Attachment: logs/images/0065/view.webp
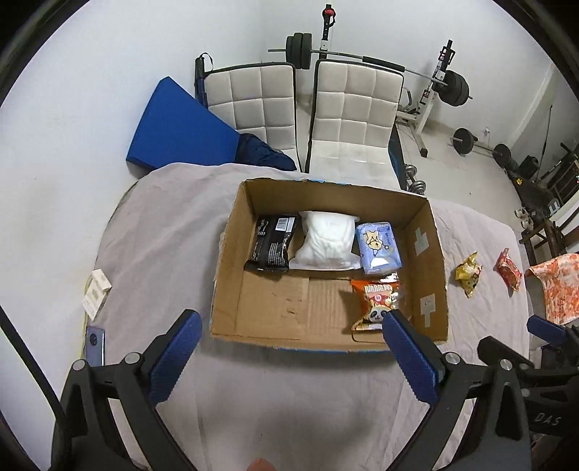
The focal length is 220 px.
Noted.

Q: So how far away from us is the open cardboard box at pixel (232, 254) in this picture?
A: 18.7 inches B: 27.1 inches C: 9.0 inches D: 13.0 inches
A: D
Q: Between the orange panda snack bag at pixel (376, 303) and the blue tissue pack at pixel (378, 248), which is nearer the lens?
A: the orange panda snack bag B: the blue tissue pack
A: A
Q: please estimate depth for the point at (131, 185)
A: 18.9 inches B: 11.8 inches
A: A
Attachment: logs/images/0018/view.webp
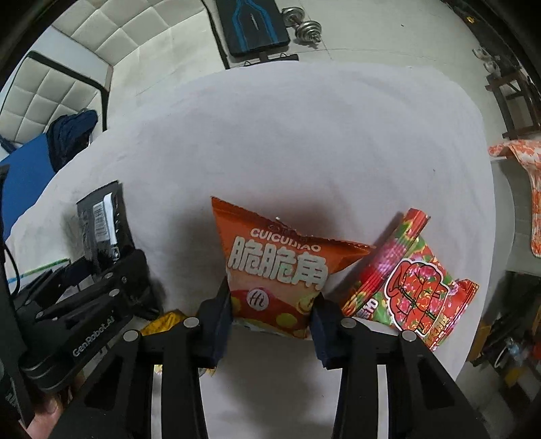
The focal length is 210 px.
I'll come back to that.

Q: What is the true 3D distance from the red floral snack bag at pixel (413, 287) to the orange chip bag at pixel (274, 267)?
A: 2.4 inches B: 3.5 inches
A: B
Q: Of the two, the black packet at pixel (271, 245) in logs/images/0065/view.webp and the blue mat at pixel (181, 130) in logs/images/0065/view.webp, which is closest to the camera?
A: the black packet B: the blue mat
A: A
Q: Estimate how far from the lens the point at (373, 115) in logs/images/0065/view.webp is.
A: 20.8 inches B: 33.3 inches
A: B
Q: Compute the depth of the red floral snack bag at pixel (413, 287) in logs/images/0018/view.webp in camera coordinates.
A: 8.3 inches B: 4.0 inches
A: B
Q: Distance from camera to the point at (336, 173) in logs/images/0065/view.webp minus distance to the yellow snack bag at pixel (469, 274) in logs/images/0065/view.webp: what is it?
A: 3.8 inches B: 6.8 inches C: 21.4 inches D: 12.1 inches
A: C
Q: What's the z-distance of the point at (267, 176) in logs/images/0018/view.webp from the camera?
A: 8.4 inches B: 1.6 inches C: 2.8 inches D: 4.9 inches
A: D
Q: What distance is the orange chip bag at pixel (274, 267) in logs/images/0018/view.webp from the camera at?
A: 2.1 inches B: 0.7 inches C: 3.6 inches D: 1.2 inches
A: C
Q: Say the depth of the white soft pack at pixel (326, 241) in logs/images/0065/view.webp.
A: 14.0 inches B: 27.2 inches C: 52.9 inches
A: A
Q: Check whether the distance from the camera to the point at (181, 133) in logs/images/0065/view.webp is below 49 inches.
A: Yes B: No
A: A
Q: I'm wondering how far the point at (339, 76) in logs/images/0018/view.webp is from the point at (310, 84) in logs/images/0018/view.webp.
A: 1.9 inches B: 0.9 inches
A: B
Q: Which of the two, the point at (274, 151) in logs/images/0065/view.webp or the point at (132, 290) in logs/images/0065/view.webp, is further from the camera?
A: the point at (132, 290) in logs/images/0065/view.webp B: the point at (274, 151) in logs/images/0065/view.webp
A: B
